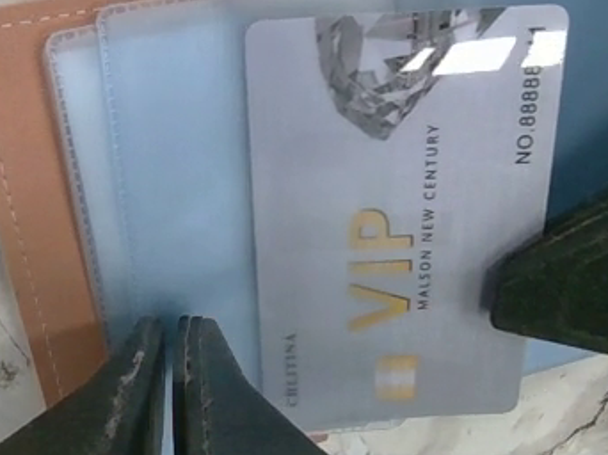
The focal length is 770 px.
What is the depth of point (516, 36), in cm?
13.0
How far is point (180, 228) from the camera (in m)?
0.143
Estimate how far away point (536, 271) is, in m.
0.139
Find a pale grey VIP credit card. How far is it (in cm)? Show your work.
Pixel: (400, 102)
Opposite edges: (254, 226), (545, 210)
Size in the image = sqrt((545 - 254)^2 + (226 - 210)^2) = 291 px
Real size ≈ 5.5 cm
Distance from the camera = focal length * real size / size in the image = 770 * 5.5 / 291 = 14.6 cm
